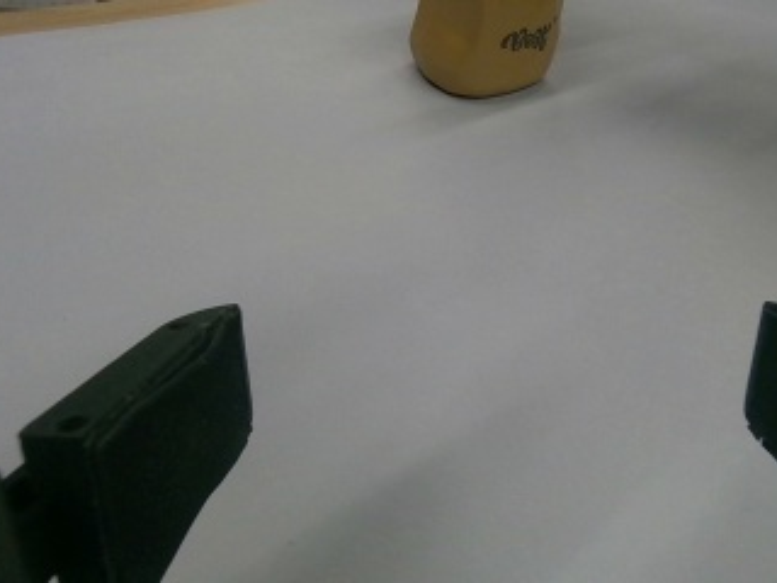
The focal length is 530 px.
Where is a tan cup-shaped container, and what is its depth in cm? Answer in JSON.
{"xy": [481, 42], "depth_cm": 27.1}
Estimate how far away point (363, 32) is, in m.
0.346
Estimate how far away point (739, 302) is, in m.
0.207
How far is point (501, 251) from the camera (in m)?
0.214
